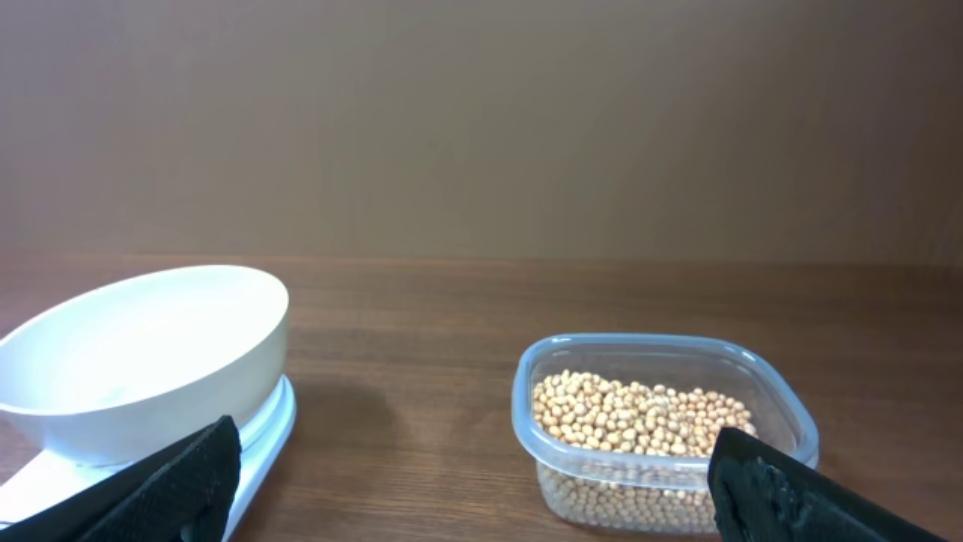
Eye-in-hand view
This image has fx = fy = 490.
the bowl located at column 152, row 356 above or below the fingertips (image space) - above
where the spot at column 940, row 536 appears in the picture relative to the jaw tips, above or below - below
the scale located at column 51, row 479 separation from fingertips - 34.7 centimeters
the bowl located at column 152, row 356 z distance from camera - 36.3 centimeters
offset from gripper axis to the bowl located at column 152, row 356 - left 24.5 centimeters, then down 13.8 centimeters
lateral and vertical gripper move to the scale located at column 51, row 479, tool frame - left 26.4 centimeters, then down 17.2 centimeters
